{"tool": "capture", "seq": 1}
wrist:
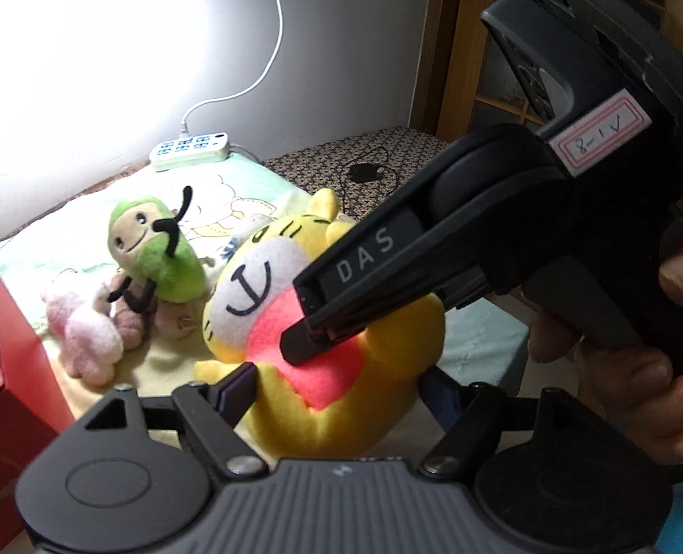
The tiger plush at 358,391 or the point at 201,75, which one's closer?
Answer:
The tiger plush at 358,391
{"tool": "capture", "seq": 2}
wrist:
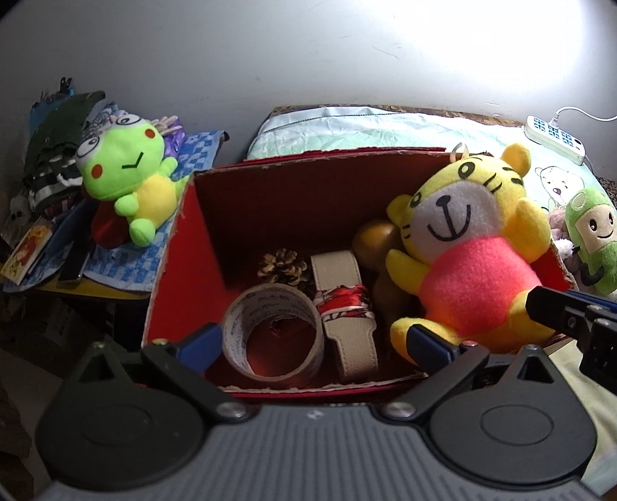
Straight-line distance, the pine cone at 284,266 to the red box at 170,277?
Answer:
117 mm
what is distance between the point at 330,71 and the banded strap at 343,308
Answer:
537 mm
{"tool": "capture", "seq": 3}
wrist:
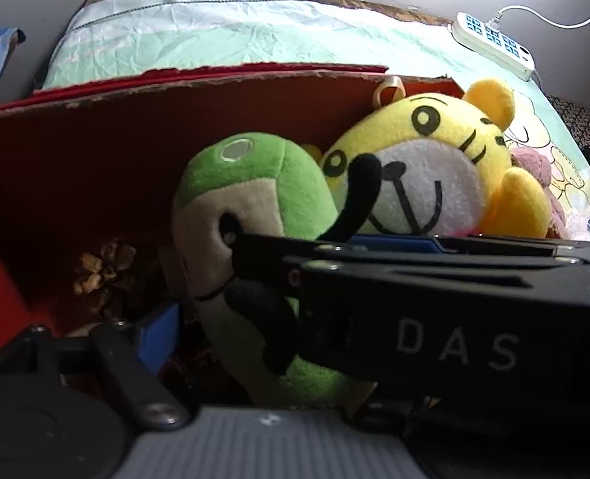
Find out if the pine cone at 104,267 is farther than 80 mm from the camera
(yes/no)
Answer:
Yes
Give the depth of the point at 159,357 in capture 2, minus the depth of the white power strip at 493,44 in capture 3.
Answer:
-442 mm
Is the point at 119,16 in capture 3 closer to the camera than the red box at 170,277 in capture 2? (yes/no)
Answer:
No
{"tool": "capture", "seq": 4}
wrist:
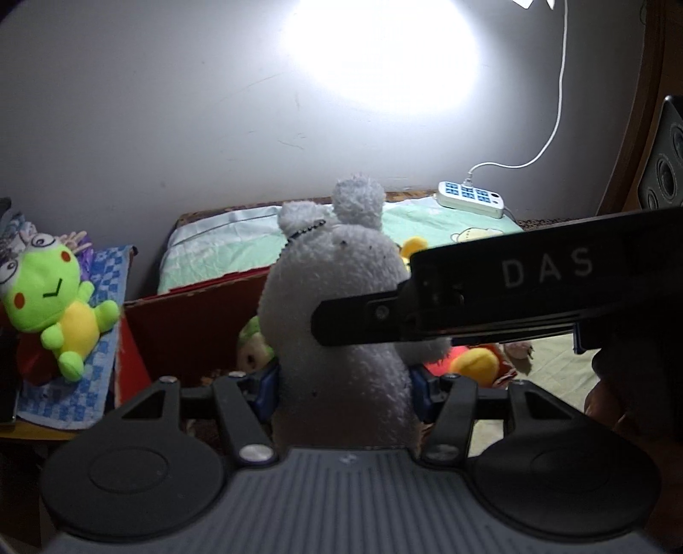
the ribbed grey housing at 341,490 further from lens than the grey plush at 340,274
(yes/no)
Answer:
No
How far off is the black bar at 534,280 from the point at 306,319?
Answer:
84 mm
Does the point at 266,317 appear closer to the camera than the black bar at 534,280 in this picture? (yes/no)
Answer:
No
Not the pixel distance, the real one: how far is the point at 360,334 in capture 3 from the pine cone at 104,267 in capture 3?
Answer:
171 mm
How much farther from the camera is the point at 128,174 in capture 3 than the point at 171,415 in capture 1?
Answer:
92 mm
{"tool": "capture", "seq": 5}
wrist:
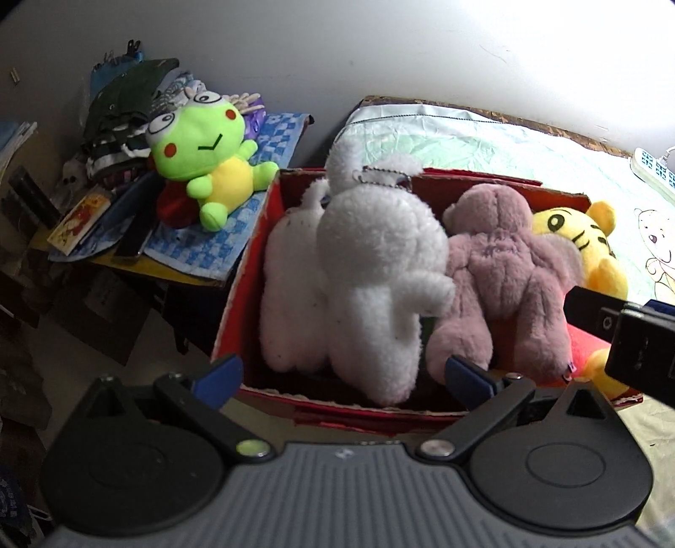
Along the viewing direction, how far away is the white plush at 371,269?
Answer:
165 mm
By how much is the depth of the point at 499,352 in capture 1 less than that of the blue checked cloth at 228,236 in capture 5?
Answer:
119 mm
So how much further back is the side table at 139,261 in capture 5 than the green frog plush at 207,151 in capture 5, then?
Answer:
68 mm
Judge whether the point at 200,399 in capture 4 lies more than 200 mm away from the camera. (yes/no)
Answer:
No
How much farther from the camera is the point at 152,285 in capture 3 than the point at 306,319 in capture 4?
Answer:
78 mm
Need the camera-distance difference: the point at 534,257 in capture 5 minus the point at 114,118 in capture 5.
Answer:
-226 mm
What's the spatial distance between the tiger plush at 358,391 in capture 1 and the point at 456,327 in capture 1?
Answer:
222 mm
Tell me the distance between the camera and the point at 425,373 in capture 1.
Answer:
131 mm
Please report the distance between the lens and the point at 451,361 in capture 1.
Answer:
293 mm
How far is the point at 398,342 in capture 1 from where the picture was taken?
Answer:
124 mm
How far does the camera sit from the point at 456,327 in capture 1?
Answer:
324 mm
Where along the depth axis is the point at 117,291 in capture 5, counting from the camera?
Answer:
1059 mm
